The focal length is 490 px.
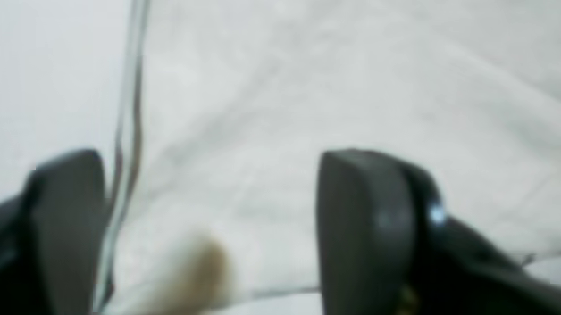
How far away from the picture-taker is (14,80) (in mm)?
117

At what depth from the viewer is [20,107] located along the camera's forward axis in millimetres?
118

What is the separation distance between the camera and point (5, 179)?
4.61 inches

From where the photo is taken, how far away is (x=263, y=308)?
18.1cm

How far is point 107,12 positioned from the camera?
0.13m

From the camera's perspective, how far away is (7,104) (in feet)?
0.38

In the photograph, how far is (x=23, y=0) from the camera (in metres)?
0.12

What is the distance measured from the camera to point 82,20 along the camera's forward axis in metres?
0.13
